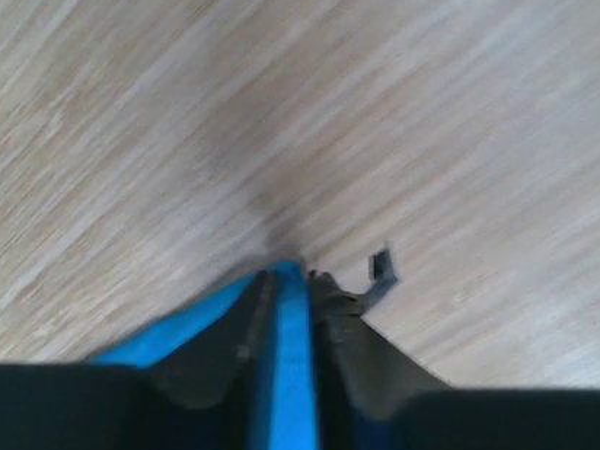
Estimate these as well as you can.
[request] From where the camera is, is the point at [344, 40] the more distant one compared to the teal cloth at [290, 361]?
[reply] no
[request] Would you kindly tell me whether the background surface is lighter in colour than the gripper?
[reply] Yes, it is lighter.
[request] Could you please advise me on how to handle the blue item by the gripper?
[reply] Please grip it gently and move it slowly so that it doesn't slip or get damaged.
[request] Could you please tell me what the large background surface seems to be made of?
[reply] Wood, or a wood-look material
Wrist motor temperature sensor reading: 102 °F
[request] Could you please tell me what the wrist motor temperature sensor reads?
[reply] The wrist motor temperature sensor reads 102 °F.
